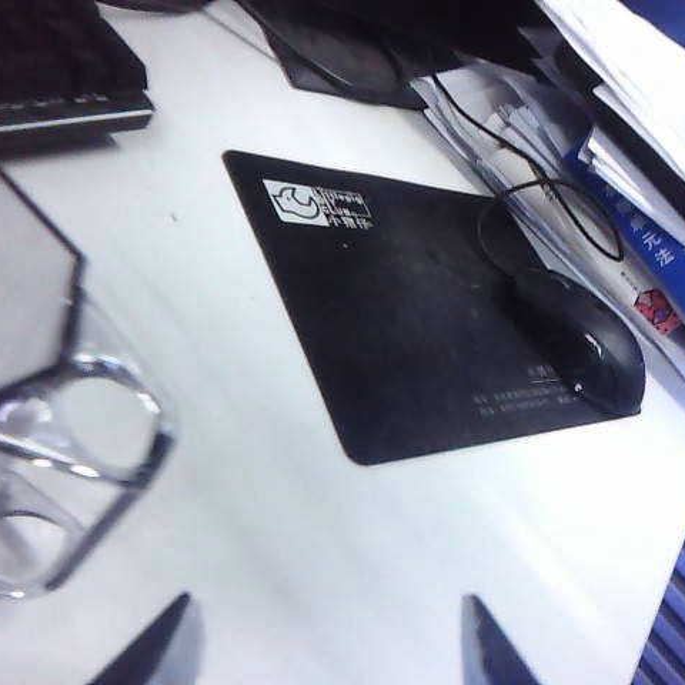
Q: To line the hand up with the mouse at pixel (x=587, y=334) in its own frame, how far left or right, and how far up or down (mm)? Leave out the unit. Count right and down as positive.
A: 130, 114
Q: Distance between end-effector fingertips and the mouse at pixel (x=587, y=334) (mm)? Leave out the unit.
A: 345
